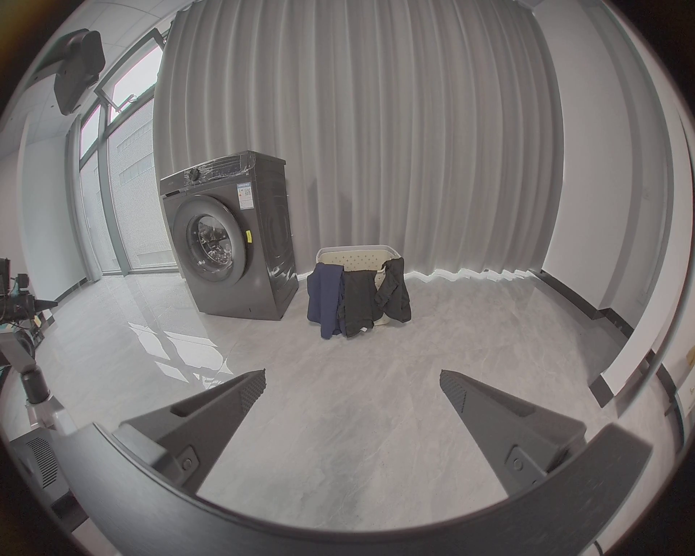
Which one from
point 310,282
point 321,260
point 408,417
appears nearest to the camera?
point 408,417

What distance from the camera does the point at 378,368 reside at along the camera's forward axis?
717mm

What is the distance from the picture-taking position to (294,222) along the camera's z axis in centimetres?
127.4

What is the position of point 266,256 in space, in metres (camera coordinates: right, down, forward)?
(-0.376, -0.099, 0.836)

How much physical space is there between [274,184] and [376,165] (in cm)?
64.8

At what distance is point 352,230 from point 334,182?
35.7 centimetres

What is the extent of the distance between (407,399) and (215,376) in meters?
0.782

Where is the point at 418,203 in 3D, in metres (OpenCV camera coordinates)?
(0.479, -0.507, 1.192)

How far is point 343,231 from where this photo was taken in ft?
4.414

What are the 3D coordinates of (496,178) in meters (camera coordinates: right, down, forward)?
(1.070, -0.717, 1.044)

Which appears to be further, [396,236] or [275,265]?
[396,236]

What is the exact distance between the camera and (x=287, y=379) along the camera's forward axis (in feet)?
2.208

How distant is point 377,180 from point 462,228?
70.7cm

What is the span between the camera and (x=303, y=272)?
147.1 cm

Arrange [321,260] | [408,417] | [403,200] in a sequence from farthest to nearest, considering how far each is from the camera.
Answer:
[403,200]
[321,260]
[408,417]

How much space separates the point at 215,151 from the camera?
1027mm

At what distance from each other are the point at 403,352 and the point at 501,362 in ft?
1.530

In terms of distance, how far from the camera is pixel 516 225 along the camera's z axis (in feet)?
3.873

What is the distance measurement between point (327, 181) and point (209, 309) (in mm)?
1116

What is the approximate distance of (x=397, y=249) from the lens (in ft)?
4.439

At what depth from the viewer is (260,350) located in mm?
808

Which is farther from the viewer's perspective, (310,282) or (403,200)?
(403,200)

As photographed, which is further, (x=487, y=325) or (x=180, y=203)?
(x=487, y=325)
